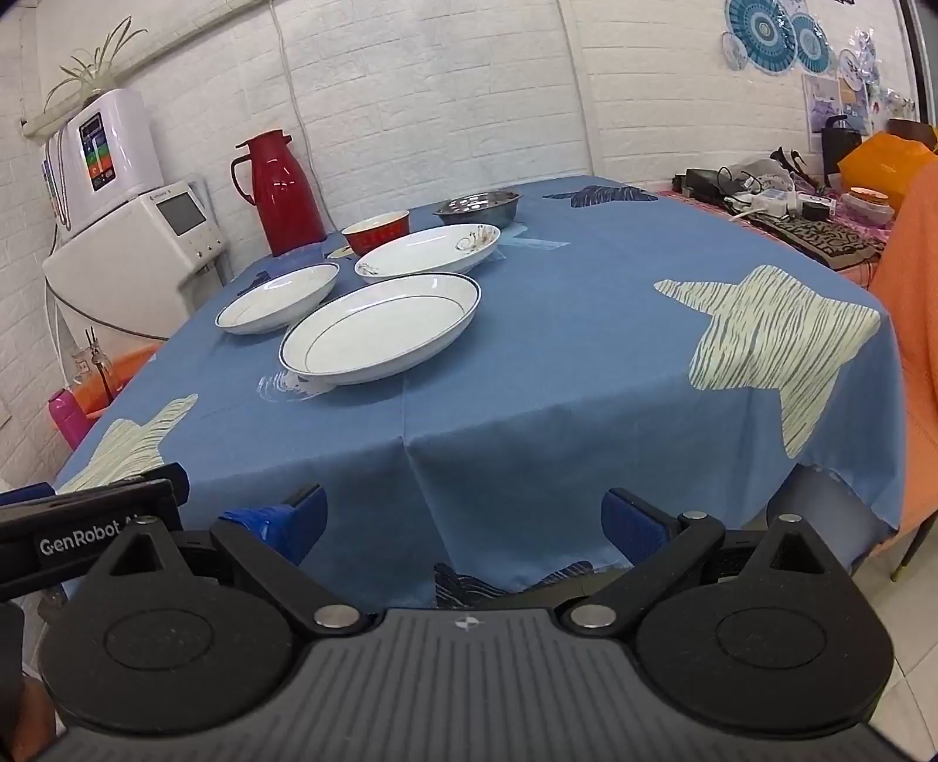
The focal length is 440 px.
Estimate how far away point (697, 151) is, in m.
0.982
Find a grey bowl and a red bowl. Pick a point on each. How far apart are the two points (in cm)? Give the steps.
Grey bowl: pixel (496, 207), depth ≈ 58.7 cm
Red bowl: pixel (382, 228), depth ≈ 59.2 cm
Offset across the image ≈ 16.5 cm
Depth offset = 59.2 - 58.7 = 0.5 cm
Straight-line distance = √(offset across the image² + depth offset²) = √(16.5² + 0.5²) = 16.5 cm
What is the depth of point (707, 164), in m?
1.002
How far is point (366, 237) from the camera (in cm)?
59.8
